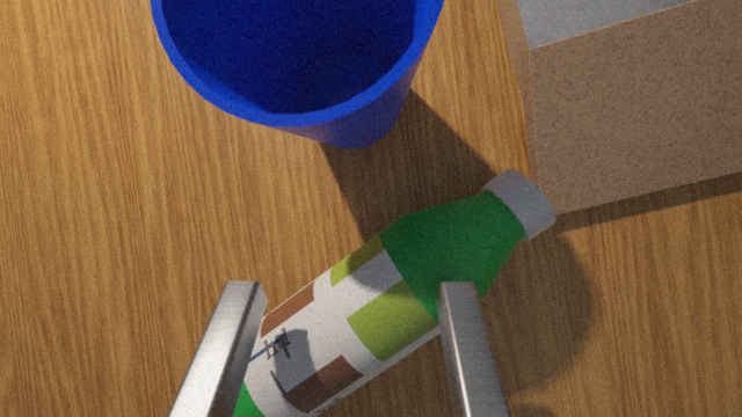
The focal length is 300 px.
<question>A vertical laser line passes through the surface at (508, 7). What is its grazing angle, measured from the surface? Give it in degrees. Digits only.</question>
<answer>0</answer>
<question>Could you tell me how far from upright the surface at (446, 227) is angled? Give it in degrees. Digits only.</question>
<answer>50</answer>
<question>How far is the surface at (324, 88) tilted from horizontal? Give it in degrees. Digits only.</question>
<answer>0</answer>
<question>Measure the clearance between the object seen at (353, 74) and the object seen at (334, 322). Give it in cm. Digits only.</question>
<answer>3.7</answer>
